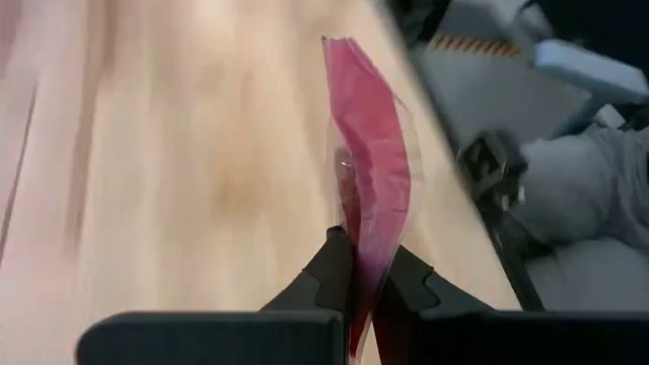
Query: Give me the range from the camera to the point at (66, 217). Report lengths in cm. Return JSON.
Result: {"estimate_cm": 23.8}
Query: What's the straight distance from the point at (253, 215) over to the point at (220, 267) (cm)? Return JSON.
Result: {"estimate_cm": 4.7}
Query: Work out how far the point at (601, 238) is from the camera's viewpoint. Report lengths in cm. Return JSON.
Result: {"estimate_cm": 58.6}
Query: Say the depth of the point at (48, 40). Report lengths in cm. Return JSON.
Result: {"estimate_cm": 32.2}
Query: Check which of the point at (112, 294) and the point at (399, 48) is farther from the camera. Return JSON.
Result: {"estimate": "point at (399, 48)"}
Query: How much is the distance from the point at (112, 294) to the point at (399, 48) (cm)? Return JSON.
Result: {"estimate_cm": 38.9}
Query: What depth does the camera see the point at (220, 267) at (cm)? Return JSON.
Result: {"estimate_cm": 23.9}
Query: Now find how far the point at (48, 40) is from the point at (601, 238). Report lengths in cm. Return JSON.
Result: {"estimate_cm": 85.0}
